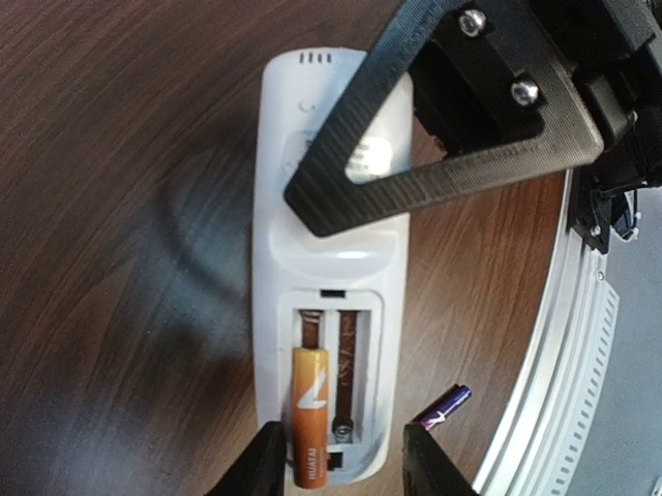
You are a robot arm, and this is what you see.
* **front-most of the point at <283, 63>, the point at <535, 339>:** The point at <283, 63>
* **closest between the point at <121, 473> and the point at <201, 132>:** The point at <121, 473>
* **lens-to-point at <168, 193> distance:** 0.184 m
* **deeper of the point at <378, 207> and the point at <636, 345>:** The point at <636, 345>
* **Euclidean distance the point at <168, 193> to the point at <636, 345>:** 0.492 m
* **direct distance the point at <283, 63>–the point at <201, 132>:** 0.137 m
